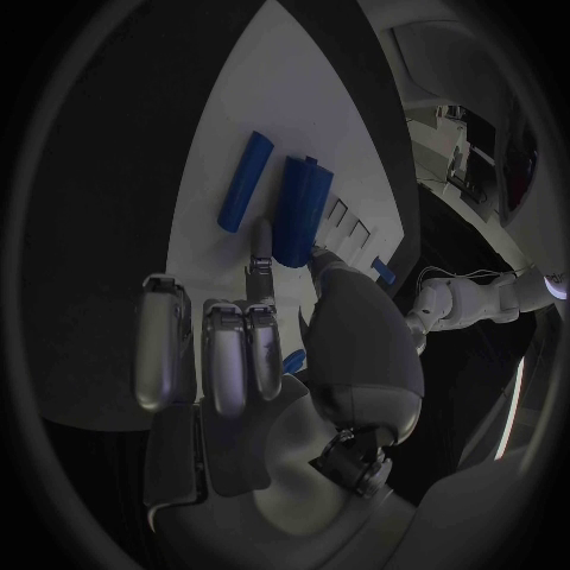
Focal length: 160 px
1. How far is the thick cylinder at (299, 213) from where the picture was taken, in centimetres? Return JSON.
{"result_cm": 10.0}
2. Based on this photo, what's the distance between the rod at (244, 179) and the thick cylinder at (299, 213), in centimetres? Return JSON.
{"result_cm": 3.9}
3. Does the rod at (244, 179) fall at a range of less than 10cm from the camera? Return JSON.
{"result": true}
